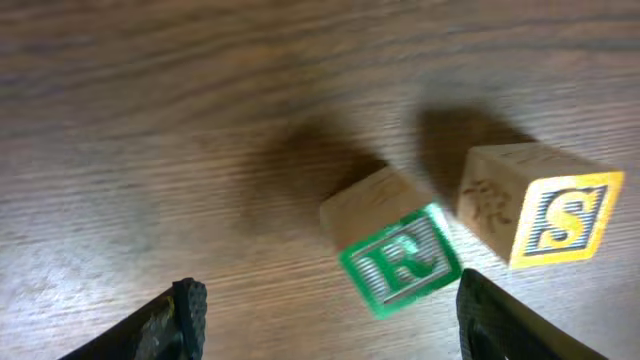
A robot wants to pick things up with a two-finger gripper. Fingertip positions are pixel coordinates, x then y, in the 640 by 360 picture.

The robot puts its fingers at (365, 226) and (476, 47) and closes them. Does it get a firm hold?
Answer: No

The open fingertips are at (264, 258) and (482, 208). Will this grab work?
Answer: No

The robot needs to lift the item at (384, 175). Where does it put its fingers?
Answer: [[309, 259], [446, 186]]

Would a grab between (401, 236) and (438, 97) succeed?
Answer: No

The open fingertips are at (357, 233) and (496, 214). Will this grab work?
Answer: No

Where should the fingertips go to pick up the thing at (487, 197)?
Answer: [[480, 279], [517, 78]]

